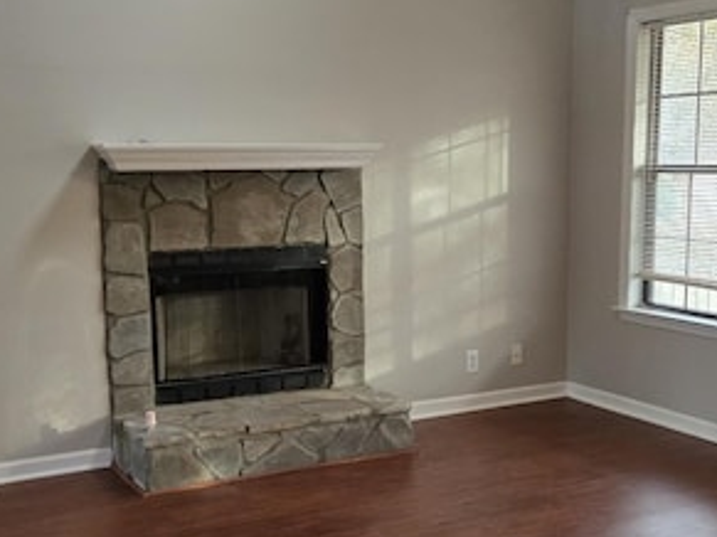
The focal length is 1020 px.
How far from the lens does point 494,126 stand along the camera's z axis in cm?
546

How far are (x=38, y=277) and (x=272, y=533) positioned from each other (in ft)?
5.10

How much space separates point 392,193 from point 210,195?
3.28ft

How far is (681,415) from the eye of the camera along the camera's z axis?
16.7 ft

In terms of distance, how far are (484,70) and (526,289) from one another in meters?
1.21

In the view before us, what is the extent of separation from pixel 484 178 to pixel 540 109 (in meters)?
0.52

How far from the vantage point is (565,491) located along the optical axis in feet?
13.7

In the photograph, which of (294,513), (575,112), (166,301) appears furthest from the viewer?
(575,112)

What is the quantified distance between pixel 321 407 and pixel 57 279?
4.29ft

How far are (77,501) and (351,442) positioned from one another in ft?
4.05

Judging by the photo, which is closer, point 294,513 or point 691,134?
point 294,513

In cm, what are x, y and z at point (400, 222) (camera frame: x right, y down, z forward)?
(22, -23, 524)

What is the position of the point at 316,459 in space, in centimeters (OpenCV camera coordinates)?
(-19, 86, 456)

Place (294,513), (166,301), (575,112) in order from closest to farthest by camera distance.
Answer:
(294,513) < (166,301) < (575,112)

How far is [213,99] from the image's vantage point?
4707mm

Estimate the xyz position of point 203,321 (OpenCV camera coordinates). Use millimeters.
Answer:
(-741, 257, 4889)

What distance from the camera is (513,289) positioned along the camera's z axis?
18.4 ft

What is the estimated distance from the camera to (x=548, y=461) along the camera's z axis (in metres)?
4.59

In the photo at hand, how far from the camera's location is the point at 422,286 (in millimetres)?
5334

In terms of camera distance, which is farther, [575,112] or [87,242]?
[575,112]

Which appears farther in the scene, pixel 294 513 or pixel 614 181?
pixel 614 181

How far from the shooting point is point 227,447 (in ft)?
14.3

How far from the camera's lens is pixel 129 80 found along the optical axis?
4513 millimetres
